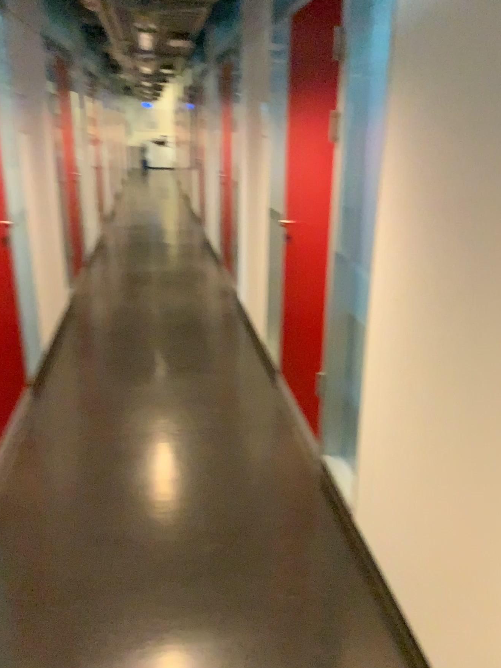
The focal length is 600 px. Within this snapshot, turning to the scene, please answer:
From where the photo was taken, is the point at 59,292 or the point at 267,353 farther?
the point at 59,292

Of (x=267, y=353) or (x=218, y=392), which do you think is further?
(x=267, y=353)

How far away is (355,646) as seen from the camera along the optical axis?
1.90 metres

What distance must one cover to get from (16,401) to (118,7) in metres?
2.78

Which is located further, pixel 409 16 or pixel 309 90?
pixel 309 90

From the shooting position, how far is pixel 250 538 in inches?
95.0

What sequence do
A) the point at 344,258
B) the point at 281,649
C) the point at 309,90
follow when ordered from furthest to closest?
1. the point at 309,90
2. the point at 344,258
3. the point at 281,649

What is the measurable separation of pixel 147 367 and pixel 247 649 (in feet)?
8.02

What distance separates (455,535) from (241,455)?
1559 mm

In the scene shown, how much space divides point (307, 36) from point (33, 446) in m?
2.48

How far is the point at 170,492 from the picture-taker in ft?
8.92

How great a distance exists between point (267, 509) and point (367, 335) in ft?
3.00

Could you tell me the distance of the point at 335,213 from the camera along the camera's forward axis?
254cm

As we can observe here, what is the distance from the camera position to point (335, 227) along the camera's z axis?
8.40ft

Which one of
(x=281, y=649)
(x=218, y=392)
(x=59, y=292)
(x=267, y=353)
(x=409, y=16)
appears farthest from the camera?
(x=59, y=292)

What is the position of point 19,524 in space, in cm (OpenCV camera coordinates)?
(-95, 78, 249)

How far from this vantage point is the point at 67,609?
2.05m

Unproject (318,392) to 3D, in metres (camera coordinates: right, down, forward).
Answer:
(0.33, 0.29, 2.92)

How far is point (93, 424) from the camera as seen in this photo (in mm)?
3308

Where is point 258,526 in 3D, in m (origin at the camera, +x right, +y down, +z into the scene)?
(0.03, 0.80, 2.48)

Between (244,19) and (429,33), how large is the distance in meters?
3.49

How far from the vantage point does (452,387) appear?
5.20 ft

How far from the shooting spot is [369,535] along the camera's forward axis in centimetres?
229
